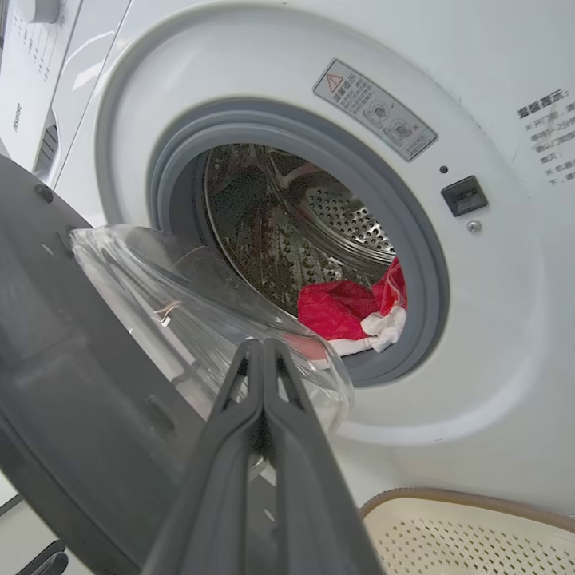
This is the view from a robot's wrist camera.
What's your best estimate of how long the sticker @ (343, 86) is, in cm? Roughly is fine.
Somewhere around 8 cm.
